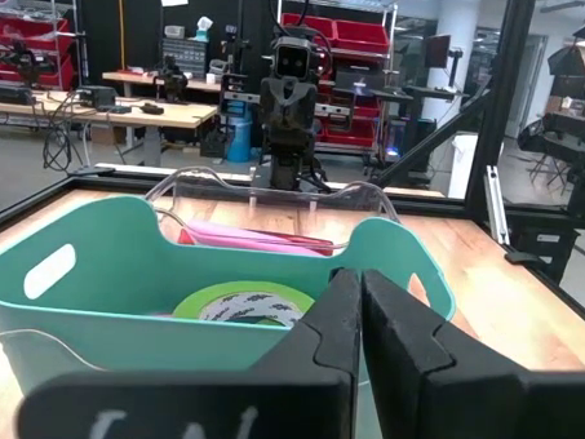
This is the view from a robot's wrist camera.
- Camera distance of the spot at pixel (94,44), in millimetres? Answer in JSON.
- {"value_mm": 4435}
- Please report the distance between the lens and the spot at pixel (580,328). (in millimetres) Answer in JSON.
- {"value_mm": 436}
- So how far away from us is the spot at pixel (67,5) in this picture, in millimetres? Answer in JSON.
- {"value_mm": 4338}
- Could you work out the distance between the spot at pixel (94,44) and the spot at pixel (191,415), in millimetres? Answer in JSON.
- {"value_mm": 5172}
